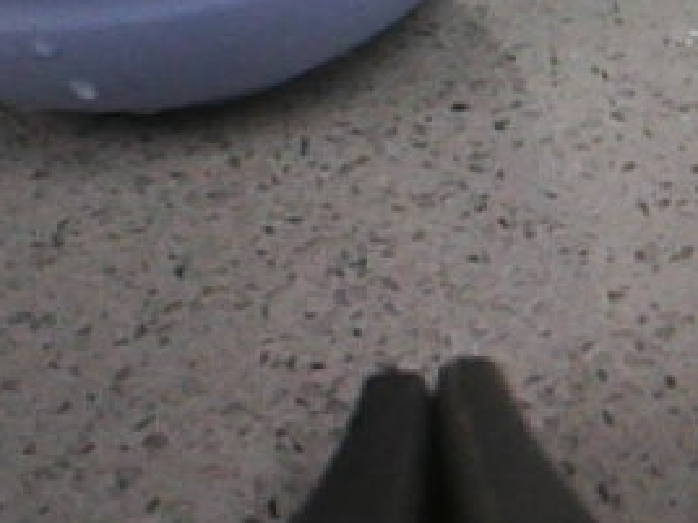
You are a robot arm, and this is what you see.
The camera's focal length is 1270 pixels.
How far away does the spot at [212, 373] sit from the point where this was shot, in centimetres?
That's 17.4 centimetres.
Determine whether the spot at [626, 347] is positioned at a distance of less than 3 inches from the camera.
No
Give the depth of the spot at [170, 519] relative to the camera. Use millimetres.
Its depth is about 158 millimetres.
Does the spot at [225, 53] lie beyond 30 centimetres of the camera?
No
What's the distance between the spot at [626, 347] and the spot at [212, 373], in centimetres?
About 5.5 centimetres apart.
